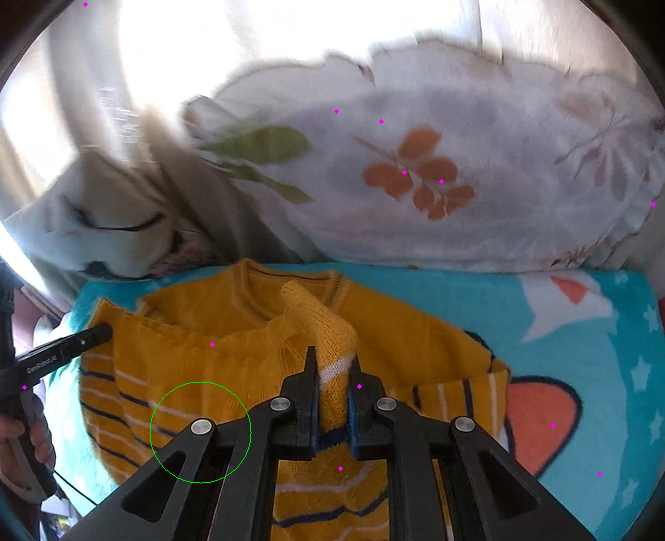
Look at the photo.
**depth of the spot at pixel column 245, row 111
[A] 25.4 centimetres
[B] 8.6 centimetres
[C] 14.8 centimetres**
C

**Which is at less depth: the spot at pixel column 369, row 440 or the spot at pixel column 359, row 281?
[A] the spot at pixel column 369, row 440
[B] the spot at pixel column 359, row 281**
A

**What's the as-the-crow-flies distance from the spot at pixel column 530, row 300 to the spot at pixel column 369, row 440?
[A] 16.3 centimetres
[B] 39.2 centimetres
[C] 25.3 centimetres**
C

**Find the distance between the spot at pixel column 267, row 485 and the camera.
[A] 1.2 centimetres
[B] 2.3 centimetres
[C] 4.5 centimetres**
C

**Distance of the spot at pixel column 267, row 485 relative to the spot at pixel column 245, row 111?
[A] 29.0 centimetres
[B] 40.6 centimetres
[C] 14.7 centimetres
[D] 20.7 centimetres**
D

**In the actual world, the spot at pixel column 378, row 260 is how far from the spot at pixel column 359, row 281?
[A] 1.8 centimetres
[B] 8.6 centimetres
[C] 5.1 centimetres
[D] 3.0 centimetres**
D

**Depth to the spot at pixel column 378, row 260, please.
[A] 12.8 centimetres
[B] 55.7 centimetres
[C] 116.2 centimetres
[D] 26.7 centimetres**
D

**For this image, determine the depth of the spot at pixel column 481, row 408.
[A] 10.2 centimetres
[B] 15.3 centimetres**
B

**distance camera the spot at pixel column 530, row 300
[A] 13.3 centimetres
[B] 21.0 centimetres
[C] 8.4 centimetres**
B

